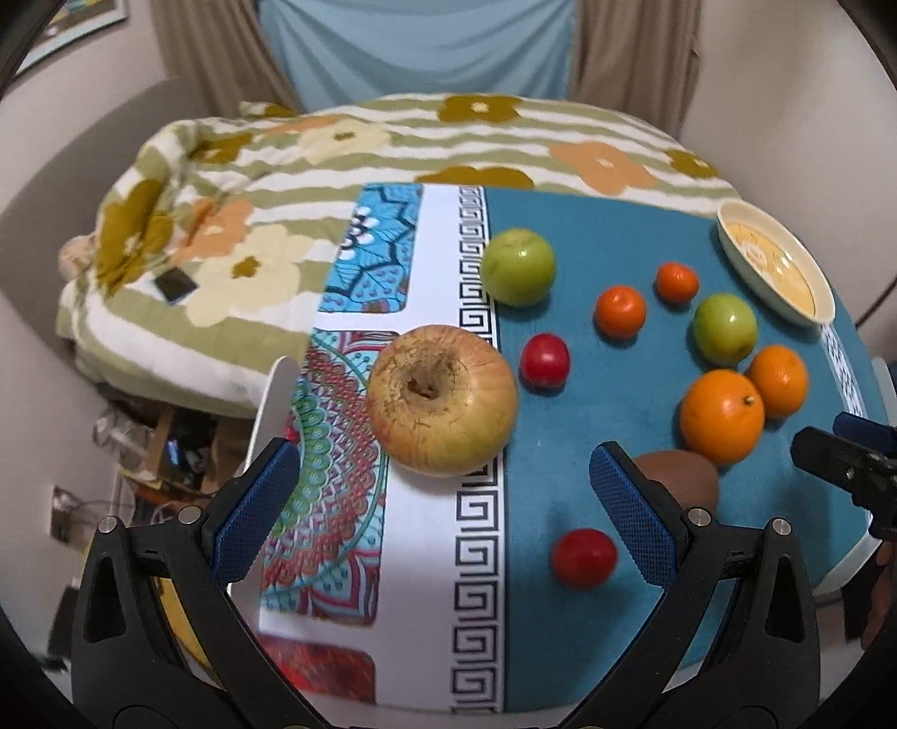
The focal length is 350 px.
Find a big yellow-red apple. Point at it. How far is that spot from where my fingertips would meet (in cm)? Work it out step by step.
Where the fingertips would meet: pixel (445, 433), depth ≈ 13.1 cm
Big yellow-red apple: pixel (443, 400), depth ≈ 14.1 cm
Forward = object depth − fingertip depth = 14.1 − 13.1 = 1.0 cm
Right of the fingertips ≈ -0.1 cm
Down from the fingertips ≈ -1.1 cm
Distance = √(forward² + right² + down²) = √(1.0² + (-0.1)² + (-1.1)²) = 1.5 cm
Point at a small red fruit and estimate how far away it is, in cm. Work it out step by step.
Position in the image: (545, 359)
Opposite edges: (544, 333), (544, 390)
Apparent size = 390 − 333 = 57 px
Real size ≈ 3.4 cm
Depth = focal length × real size / apparent size = 350 × 3.4 / 57 = 20.9 cm
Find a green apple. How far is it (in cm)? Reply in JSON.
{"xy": [519, 267], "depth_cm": 20.7}
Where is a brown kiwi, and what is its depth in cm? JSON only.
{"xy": [687, 483], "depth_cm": 13.0}
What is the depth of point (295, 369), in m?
0.195
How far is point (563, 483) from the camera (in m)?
0.171
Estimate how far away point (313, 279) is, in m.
0.521
